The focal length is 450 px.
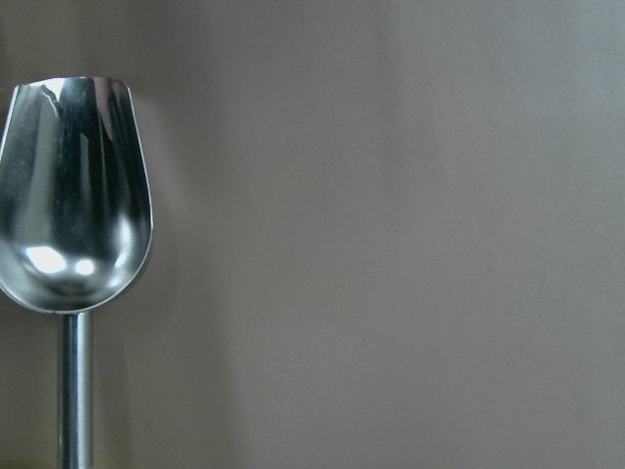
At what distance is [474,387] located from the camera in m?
0.32

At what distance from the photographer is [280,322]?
1.013 ft

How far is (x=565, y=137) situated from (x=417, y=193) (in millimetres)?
106

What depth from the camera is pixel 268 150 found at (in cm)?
29.8

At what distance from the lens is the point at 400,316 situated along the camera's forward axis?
0.31 m

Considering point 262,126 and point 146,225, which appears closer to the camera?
point 146,225

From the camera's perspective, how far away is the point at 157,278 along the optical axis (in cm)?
30.4

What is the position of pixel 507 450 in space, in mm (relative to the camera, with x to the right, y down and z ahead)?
(138, 155, 320)

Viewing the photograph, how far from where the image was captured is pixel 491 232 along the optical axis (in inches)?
12.05

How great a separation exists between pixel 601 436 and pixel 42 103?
0.44 metres

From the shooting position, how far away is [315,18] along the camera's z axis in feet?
0.96

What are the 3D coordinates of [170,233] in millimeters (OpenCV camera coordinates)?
(-96, 0, 302)

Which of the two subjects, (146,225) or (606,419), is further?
(606,419)

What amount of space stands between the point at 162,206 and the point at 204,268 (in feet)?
0.16

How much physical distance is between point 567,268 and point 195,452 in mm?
288

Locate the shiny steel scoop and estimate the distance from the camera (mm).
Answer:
(73, 186), 275 mm

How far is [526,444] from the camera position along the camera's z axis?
1.050 ft

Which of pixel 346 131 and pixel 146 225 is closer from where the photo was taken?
pixel 146 225
